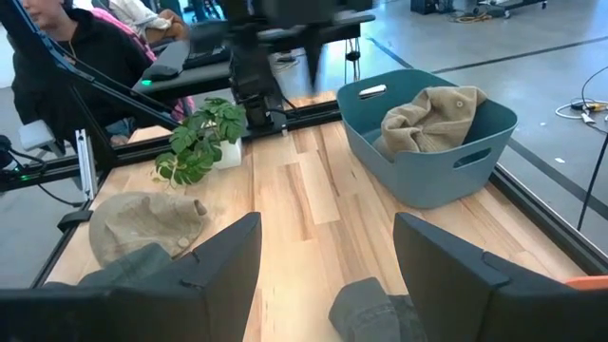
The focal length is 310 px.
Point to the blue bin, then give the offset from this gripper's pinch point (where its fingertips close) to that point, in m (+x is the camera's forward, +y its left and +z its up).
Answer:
(418, 161), offset (0.280, -0.138, 0.032)

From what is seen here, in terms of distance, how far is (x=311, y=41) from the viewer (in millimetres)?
298

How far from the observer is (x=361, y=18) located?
92.1 centimetres

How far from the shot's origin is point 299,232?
1.559 feet

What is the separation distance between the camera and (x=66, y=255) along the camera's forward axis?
1.682 feet

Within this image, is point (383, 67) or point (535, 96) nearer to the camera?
point (535, 96)

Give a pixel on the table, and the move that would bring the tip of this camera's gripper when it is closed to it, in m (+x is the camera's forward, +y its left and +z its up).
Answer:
[228,204], offset (0.444, 0.141, -0.038)

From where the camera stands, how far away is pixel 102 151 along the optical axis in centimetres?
68.4

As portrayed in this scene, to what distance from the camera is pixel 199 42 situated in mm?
263

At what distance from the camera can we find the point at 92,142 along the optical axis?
666 mm

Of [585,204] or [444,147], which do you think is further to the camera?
[585,204]

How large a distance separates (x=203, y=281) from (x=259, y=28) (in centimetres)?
28.7

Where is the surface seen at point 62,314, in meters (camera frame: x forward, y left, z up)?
(0.036, 0.028, -0.017)

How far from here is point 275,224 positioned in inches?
19.45

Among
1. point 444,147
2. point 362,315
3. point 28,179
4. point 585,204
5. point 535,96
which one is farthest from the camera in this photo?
point 535,96

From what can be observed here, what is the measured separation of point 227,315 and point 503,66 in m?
3.427

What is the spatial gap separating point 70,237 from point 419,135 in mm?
614

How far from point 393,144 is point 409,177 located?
0.054 m

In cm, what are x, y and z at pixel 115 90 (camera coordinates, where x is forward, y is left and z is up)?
(66.3, 40.2, 17.8)
